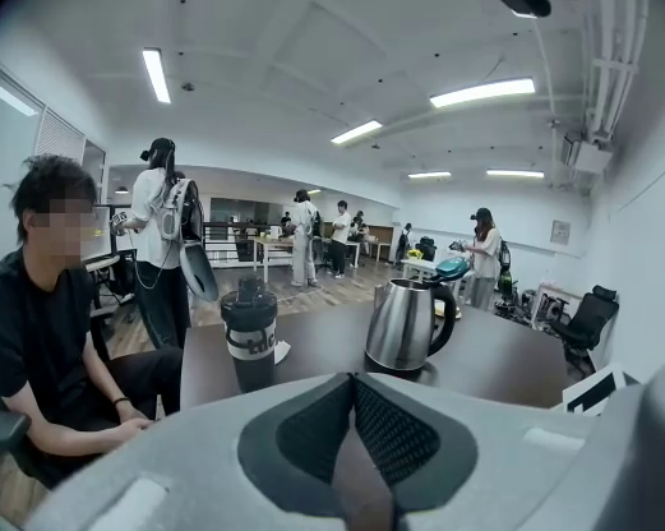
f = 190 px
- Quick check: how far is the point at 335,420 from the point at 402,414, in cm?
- 4.1 cm.
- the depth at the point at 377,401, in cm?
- 7.5 cm.
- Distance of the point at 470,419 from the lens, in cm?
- 4.7 cm.
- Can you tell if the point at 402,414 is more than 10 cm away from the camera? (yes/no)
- No.
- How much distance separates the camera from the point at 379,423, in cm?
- 7.1 cm.
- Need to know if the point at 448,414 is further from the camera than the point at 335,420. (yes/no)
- No.
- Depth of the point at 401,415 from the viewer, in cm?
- 5.9 cm.
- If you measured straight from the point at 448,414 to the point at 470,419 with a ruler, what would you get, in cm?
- 0.9 cm.
